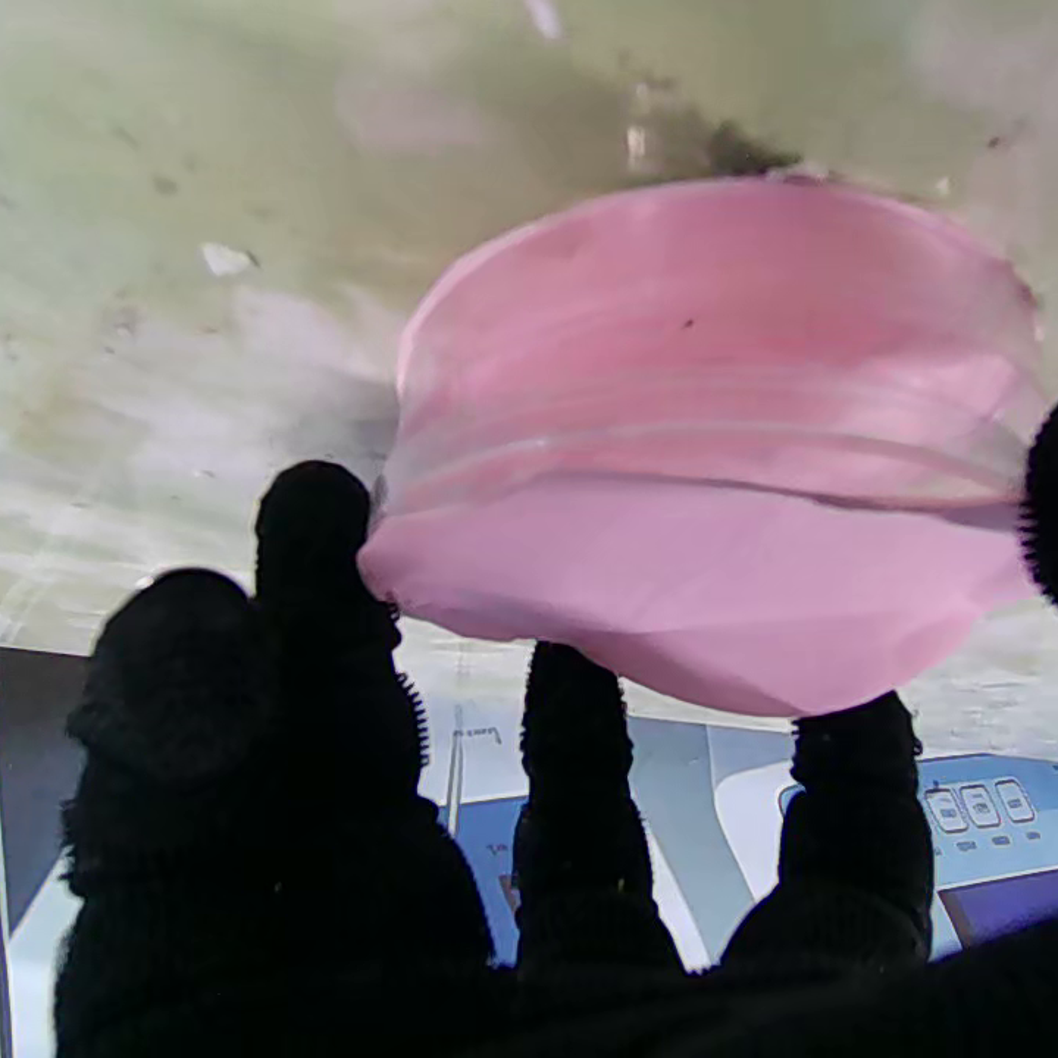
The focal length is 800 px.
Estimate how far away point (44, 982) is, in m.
0.30
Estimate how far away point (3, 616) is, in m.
0.24
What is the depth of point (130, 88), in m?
0.07
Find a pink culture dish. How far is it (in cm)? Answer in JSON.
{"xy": [723, 401], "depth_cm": 7.5}
